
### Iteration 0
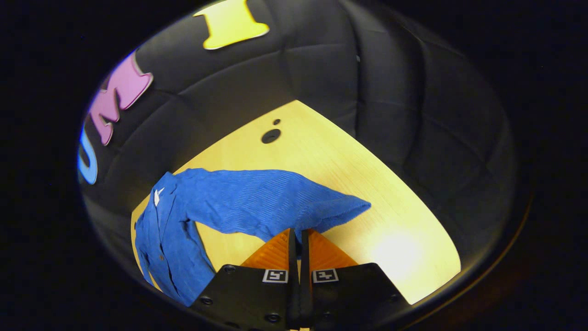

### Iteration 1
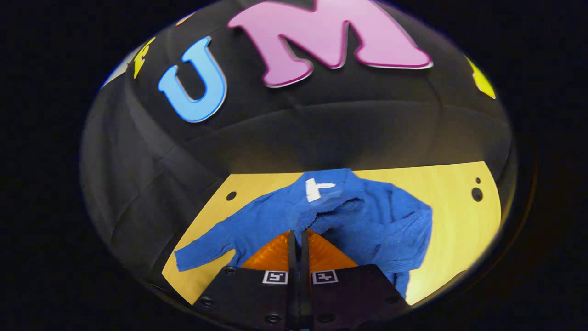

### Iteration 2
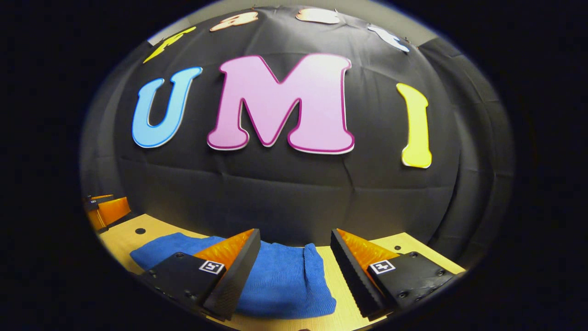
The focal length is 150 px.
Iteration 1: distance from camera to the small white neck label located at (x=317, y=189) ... 402 mm
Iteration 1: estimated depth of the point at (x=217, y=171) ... 690 mm
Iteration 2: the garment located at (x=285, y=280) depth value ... 223 mm
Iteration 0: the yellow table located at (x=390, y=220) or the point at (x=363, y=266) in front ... The point at (x=363, y=266)
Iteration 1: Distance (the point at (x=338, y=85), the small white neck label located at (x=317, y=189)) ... 300 mm
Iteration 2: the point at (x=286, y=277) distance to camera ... 237 mm
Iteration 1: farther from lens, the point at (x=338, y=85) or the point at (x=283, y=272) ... The point at (x=338, y=85)
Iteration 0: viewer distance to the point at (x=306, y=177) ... 232 mm
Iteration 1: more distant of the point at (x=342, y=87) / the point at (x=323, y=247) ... The point at (x=342, y=87)
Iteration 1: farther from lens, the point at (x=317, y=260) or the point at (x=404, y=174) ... The point at (x=404, y=174)
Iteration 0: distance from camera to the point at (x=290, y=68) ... 326 mm
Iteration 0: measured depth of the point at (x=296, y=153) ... 270 mm
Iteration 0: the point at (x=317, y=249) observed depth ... 97 mm
